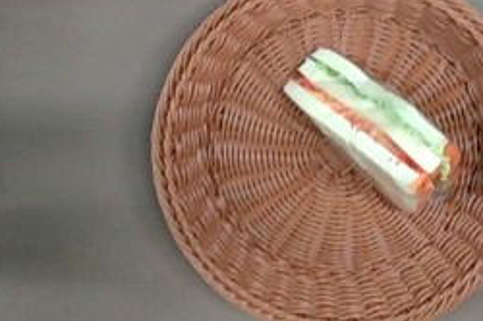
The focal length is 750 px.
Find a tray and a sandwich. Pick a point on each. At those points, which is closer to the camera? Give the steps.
Tray: at (273, 217), depth: about 63.5 cm
Sandwich: at (377, 126), depth: about 52.5 cm
Comparison: 52.5 < 63.5
Closer: sandwich
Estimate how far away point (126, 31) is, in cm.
63.0
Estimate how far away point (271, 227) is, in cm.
63.6
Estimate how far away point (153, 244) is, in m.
0.666
